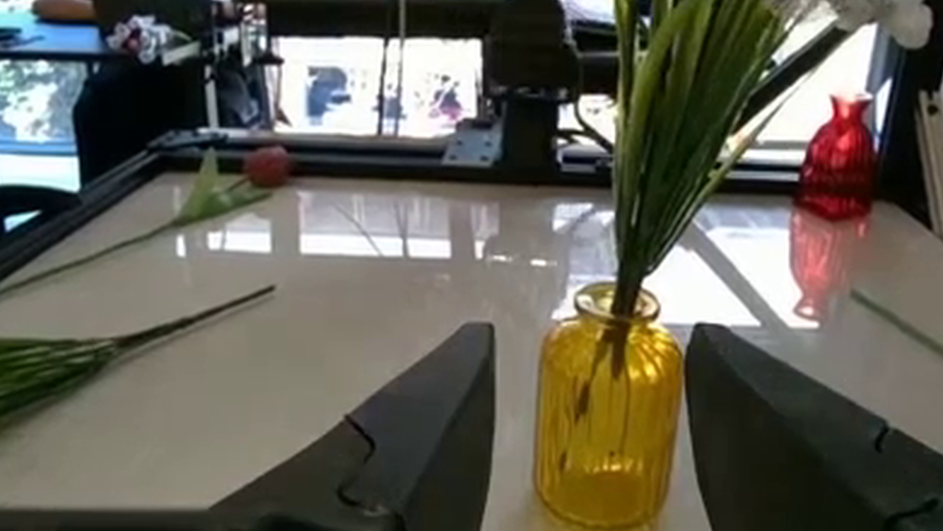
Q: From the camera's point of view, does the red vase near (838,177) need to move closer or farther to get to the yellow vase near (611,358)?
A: closer
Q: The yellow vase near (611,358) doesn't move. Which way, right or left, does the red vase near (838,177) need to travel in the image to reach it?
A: left
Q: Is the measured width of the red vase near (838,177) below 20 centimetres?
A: Yes
